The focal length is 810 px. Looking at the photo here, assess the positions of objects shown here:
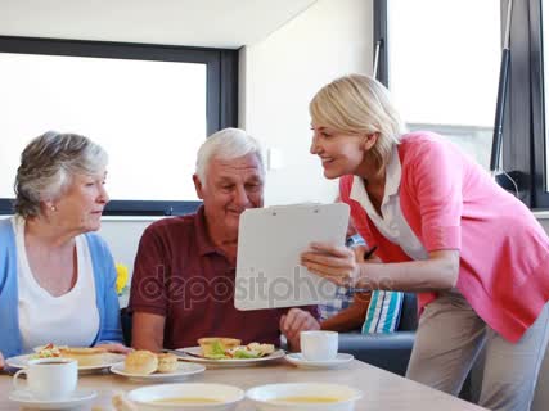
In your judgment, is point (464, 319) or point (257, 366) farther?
point (464, 319)

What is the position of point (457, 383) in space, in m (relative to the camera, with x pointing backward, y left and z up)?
(-2.02, -0.46, -0.44)

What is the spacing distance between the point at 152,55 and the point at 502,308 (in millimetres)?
2921

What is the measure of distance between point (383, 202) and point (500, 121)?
4.57 feet

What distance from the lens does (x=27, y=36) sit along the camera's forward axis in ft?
13.5

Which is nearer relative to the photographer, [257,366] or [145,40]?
[257,366]

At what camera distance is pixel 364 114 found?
1.79 m

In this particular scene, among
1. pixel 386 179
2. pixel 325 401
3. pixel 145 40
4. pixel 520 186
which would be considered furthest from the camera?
pixel 145 40

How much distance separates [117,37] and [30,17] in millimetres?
574

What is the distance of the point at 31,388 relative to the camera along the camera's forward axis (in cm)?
119

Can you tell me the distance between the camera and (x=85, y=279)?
187 centimetres

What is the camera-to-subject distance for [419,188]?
1.75 metres

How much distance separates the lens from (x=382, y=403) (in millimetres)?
1237

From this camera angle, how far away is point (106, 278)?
75.2 inches

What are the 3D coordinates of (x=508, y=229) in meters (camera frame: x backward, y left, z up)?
(-1.87, -0.54, -0.05)

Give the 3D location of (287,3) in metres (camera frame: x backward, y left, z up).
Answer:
(-3.46, -0.05, 0.87)

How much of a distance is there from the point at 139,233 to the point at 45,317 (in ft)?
8.01

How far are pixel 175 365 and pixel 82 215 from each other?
1.90 feet

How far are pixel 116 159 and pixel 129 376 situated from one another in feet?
9.72

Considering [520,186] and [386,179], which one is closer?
[386,179]

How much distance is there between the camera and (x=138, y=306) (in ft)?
6.06

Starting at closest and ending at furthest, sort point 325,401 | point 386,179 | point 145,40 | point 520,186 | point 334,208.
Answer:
1. point 325,401
2. point 334,208
3. point 386,179
4. point 520,186
5. point 145,40

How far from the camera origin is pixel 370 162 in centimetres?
189
